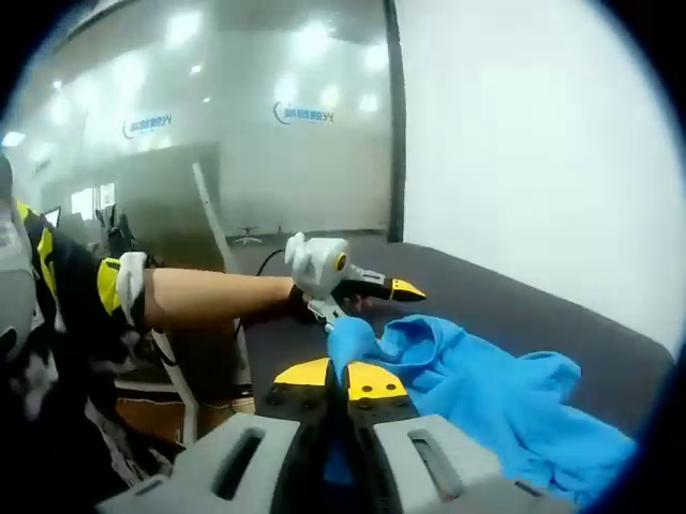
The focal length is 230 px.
* **nearer item, the spot at (241, 179) vs the spot at (450, 339):** the spot at (450, 339)
* **the spot at (251, 170) distance from viewpoint:** 739 millimeters
* **the spot at (168, 324) range from camera:** 249 millimeters
* **sensor-to-spot at (276, 397) distance:** 71 millimeters
* **the spot at (168, 324) distance from the spot at (318, 228):** 713 millimeters
* **camera range to the spot at (411, 97):** 813 millimeters
